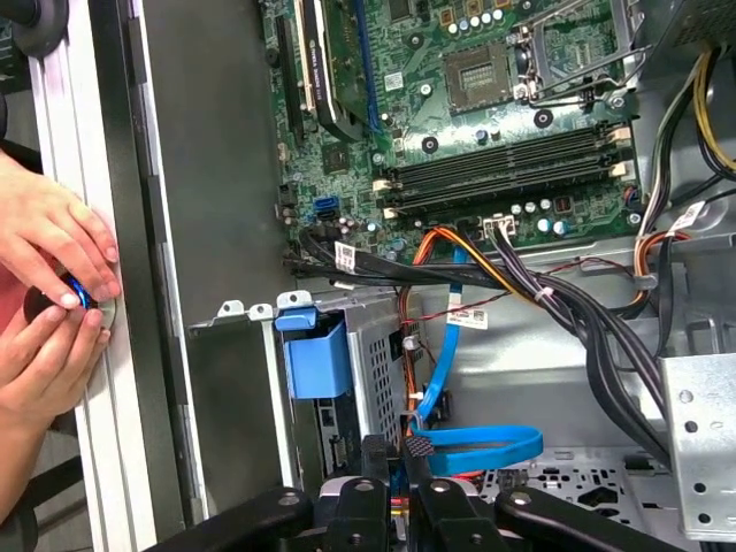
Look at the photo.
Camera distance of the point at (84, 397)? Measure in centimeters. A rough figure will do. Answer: 47 centimeters
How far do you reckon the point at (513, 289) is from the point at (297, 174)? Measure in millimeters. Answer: 190 millimeters
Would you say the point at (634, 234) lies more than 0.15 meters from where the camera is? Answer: Yes
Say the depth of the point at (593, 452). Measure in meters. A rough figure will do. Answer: 0.31 meters
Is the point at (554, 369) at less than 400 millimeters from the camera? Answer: Yes
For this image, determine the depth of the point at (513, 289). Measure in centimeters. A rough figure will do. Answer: 25 centimeters
